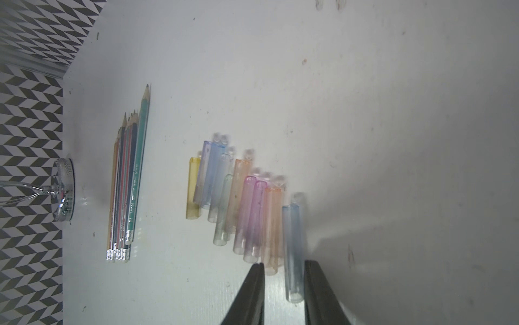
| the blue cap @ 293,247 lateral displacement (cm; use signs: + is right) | 1 |
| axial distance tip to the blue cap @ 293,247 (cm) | 1 |
